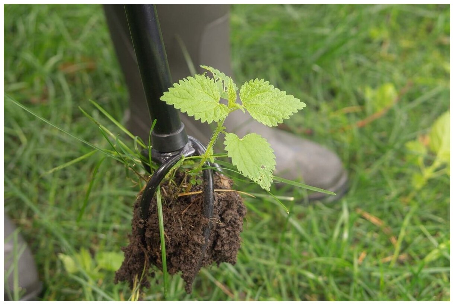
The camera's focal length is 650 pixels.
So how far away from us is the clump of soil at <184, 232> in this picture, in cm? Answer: 55.9 cm
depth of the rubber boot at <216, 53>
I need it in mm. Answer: 797 mm
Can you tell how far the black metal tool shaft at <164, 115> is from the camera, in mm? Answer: 545 mm
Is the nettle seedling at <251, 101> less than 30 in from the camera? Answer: Yes
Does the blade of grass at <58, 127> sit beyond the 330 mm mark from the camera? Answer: Yes
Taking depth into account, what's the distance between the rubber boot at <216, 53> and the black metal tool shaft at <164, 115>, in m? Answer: 0.270 m
